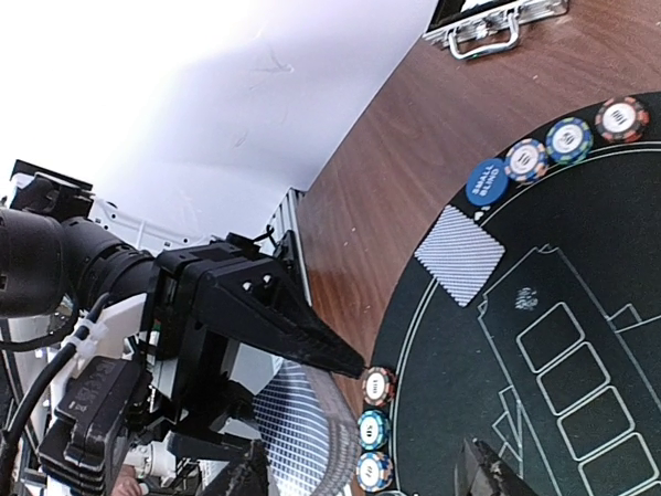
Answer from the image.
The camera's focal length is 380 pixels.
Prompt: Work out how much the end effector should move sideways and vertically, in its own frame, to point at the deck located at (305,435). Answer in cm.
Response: Move the gripper 2.4 cm left and 3.8 cm down.

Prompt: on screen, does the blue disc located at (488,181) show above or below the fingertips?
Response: In the image, the blue disc located at (488,181) is above the fingertips.

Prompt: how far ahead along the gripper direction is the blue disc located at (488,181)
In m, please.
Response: Around 0.264 m to go.

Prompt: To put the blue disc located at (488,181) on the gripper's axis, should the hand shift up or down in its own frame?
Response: Shift up.

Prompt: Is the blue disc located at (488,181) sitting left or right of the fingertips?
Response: My answer: right.

